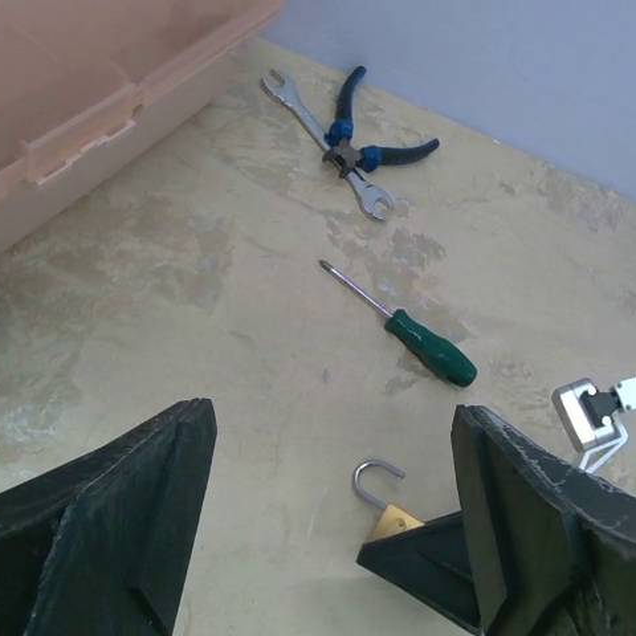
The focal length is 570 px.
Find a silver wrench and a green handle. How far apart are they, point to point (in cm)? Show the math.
Silver wrench: at (277, 85), depth ≈ 52.1 cm
Green handle: at (441, 357), depth ≈ 46.8 cm
Difference across the image ≈ 28.5 cm
Depth difference = 52.1 − 46.8 = 5.3 cm
Total distance = √(difference across the image² + depth difference²) = √(28.5² + 5.3²) = 29.0 cm
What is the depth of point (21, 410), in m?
0.32
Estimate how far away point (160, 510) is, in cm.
10.8
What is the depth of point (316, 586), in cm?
36.8
